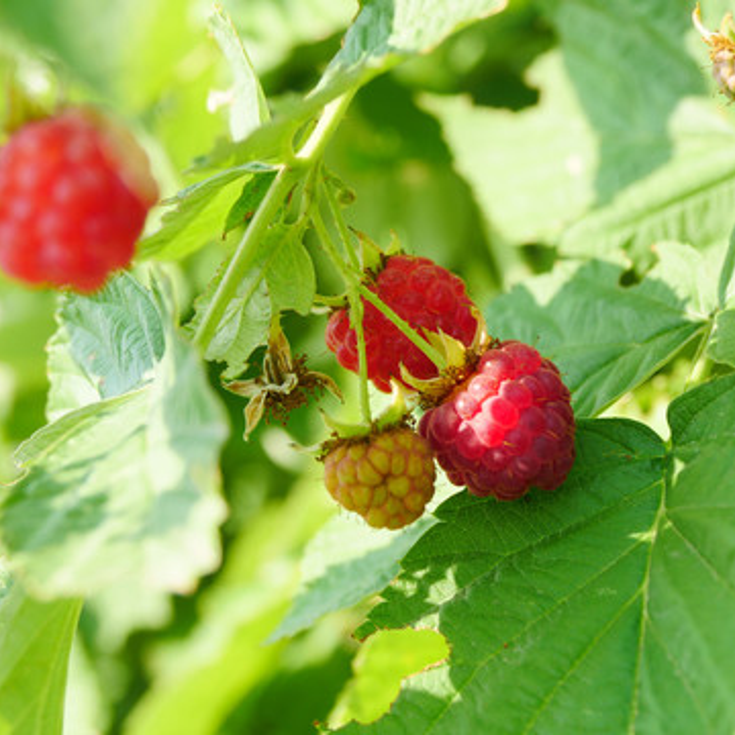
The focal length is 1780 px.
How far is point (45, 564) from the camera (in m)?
0.180
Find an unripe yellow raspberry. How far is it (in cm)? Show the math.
Position in the image: (382, 476)
Opposite edges: (325, 468), (431, 482)
Apparent span = sqrt((431 - 325)**2 + (482 - 468)**2) = 107 px
Real span ~ 1.3 cm
Depth = focal length * real span / apparent span = 1780 * 1.3 / 107 = 21.6 cm
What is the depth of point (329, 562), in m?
0.261
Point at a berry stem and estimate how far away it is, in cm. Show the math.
Position in the image: (268, 215)
Opposite edges: (194, 341), (350, 90)
Apparent span = sqrt((350 - 194)**2 + (341 - 90)**2) = 296 px
Real span ~ 3.5 cm
Depth = focal length * real span / apparent span = 1780 * 3.5 / 296 = 21.0 cm
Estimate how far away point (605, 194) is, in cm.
30.0
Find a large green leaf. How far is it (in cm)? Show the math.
Position in the image: (117, 468)
Opposite edges: (76, 595), (166, 309)
Apparent span = sqrt((166 - 76)**2 + (595 - 309)**2) = 300 px
Real span ~ 3.1 cm
Depth = focal length * real span / apparent span = 1780 * 3.1 / 300 = 18.4 cm
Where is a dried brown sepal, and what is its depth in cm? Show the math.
Position in the image: (280, 382)
Opposite edges: (246, 409), (307, 360)
Apparent span = sqrt((307 - 246)**2 + (409 - 360)**2) = 78 px
Real span ~ 1.0 cm
Depth = focal length * real span / apparent span = 1780 * 1.0 / 78 = 22.8 cm
